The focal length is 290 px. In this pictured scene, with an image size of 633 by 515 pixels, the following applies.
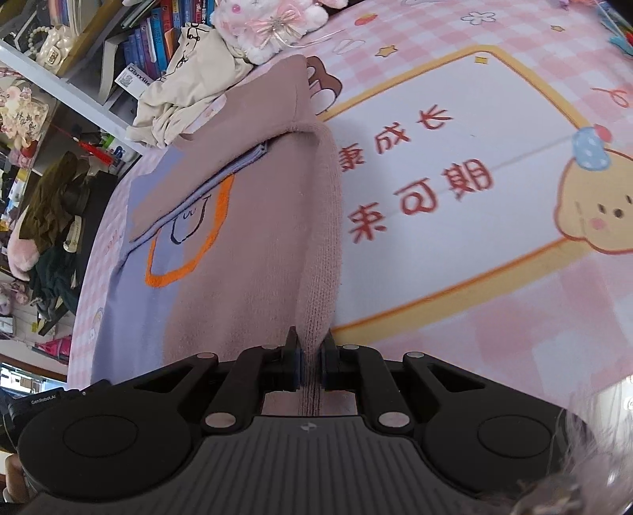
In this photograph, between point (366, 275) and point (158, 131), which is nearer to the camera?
point (366, 275)

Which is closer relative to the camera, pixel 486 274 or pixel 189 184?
pixel 486 274

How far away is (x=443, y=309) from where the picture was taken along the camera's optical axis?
0.137 metres

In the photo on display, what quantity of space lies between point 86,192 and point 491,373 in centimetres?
90.4

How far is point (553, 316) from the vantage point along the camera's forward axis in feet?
0.334

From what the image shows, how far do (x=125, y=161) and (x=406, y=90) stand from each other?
781 millimetres

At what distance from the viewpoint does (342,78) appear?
0.269m

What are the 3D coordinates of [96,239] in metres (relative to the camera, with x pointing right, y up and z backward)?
(-0.528, 0.061, -0.607)

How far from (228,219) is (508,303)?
20.7 cm

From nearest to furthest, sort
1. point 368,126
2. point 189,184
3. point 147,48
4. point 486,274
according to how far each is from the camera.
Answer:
point 486,274, point 368,126, point 189,184, point 147,48

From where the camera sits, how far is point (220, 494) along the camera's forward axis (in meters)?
0.036

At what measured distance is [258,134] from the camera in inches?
9.72

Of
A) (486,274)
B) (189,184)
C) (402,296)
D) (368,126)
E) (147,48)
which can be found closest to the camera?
(486,274)

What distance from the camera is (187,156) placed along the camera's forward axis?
340 mm

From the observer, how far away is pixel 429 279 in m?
0.147

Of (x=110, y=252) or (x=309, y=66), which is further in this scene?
(x=110, y=252)

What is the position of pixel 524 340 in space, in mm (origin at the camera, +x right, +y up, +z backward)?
(102, -36, -107)

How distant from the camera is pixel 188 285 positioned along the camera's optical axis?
0.223 metres

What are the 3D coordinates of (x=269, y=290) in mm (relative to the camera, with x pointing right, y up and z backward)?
(-22, -16, -176)

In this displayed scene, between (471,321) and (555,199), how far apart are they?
0.283 ft

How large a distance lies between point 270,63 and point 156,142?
1.036ft

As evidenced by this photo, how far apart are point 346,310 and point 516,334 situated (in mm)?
94

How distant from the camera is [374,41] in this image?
27.1cm
